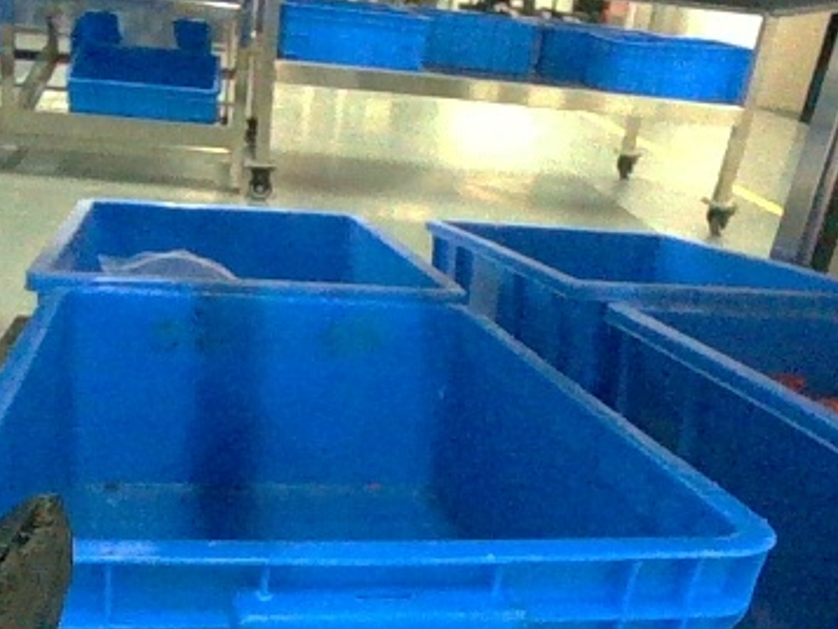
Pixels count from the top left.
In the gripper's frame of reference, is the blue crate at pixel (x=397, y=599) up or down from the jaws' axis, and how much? Down 16.5 centimeters.
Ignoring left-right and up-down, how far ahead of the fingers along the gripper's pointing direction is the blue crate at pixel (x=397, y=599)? 16.3 centimeters.
